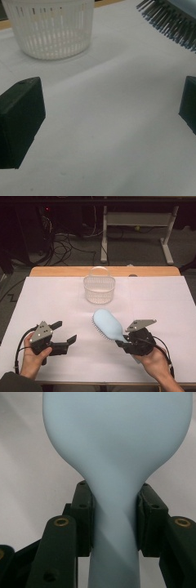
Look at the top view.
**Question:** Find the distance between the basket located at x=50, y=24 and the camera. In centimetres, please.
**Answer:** 24.8 centimetres

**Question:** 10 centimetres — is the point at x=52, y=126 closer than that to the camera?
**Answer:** no

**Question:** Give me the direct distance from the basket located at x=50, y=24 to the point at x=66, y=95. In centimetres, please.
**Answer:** 10.2 centimetres

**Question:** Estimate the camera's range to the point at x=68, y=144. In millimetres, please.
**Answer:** 182 millimetres

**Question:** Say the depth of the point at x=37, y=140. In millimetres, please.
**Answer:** 184 millimetres

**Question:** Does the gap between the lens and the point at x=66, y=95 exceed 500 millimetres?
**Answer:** no

